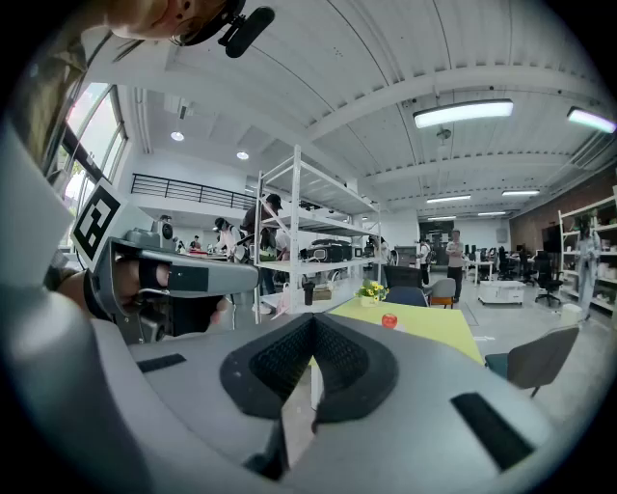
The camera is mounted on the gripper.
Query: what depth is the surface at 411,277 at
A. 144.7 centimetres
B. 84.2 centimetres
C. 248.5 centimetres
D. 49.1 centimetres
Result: A
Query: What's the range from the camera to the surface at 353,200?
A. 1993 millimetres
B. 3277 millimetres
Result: A
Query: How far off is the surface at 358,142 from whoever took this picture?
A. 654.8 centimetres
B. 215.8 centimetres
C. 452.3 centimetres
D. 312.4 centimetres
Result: B
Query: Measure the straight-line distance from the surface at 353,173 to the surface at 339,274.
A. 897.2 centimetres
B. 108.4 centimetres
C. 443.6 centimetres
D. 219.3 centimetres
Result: D
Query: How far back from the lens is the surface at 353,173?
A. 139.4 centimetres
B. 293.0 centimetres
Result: B
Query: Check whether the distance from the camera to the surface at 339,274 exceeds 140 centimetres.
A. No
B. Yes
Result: B
